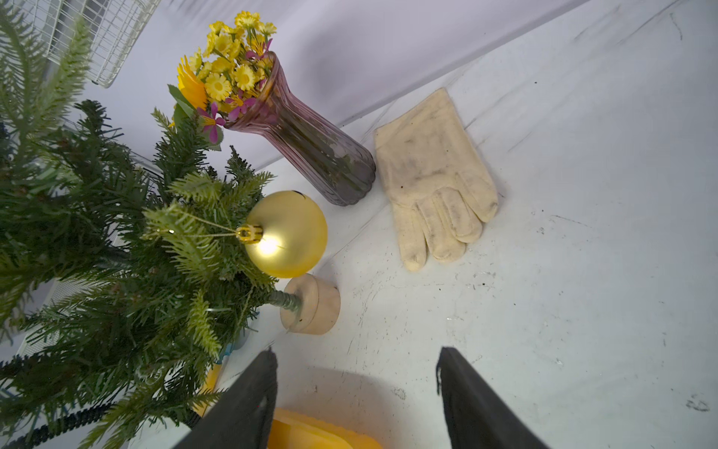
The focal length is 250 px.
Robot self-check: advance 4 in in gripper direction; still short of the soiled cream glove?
Yes
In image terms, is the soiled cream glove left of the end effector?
No
